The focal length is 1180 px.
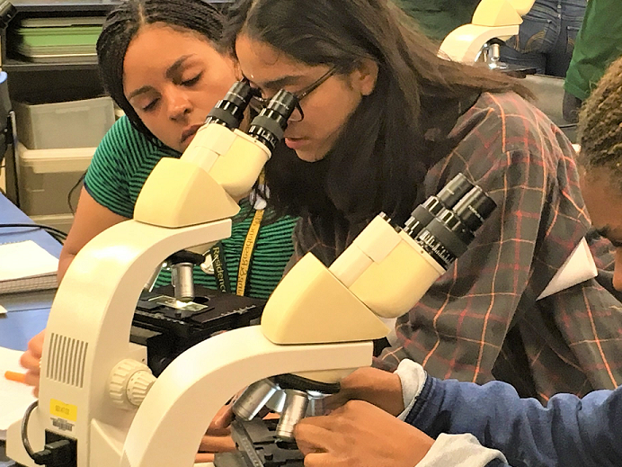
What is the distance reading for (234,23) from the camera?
163cm

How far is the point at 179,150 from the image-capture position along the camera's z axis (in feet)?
6.82

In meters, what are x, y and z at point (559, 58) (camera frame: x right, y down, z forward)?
(0.81, -0.57, 3.81)

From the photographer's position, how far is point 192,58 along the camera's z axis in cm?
193

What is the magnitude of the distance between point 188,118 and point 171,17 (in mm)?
165

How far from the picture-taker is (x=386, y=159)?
60.2 inches

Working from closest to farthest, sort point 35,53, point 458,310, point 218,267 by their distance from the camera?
point 458,310
point 218,267
point 35,53

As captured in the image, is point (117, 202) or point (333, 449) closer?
point (333, 449)

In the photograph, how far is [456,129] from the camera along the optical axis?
5.13ft

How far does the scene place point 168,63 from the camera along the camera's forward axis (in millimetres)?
1924

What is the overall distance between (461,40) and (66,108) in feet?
7.94

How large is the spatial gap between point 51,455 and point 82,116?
3.41 metres

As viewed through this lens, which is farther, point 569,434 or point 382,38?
point 382,38

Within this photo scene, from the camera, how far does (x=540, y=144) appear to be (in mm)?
1523

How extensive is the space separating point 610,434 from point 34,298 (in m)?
1.15

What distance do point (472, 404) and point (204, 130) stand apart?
41 cm

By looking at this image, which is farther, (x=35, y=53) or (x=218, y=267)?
(x=35, y=53)

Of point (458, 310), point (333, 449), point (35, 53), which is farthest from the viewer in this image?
point (35, 53)

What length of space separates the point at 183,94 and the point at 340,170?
0.47 metres

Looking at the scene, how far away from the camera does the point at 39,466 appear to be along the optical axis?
4.52ft

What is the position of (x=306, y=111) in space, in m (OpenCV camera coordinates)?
(0.00, -0.16, 1.54)

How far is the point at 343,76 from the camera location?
1.54m

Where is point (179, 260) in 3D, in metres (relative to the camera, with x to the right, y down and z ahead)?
(-0.16, 0.03, 1.44)
